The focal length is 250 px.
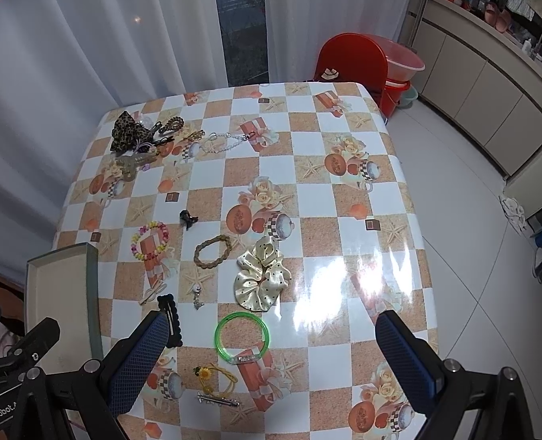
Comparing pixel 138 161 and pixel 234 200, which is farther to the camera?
pixel 138 161

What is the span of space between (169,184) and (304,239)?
266 mm

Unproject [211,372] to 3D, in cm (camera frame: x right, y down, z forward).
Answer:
(-8.4, 21.3, 29.0)

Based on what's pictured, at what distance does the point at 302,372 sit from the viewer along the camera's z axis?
0.946 ft

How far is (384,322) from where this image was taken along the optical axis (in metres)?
0.10

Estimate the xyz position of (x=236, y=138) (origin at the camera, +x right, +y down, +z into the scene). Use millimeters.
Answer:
(-70, -168, 478)

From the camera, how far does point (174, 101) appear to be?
55.9 centimetres

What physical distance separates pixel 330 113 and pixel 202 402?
601mm

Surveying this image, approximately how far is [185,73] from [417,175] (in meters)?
1.17

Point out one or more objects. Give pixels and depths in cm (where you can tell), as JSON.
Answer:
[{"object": "red chair", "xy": [352, 63], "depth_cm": 89.2}, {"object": "green bangle", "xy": [242, 336]}, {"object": "cream dotted scrunchie", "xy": [262, 277], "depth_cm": 34.2}, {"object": "yellow flower tie", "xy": [214, 376]}, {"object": "empty grey tray", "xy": [58, 302]}, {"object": "silver barrette", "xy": [218, 401], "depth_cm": 26.9}]

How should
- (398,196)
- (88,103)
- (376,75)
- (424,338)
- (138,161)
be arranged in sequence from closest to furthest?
(424,338)
(398,196)
(138,161)
(88,103)
(376,75)

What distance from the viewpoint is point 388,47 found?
1.05m

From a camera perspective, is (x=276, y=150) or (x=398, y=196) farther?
(x=276, y=150)

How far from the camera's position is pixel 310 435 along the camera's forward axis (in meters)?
0.24

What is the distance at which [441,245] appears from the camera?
95.4cm

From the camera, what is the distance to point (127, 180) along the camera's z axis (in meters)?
0.44

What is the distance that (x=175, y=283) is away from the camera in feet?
1.15

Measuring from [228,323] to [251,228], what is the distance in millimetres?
151
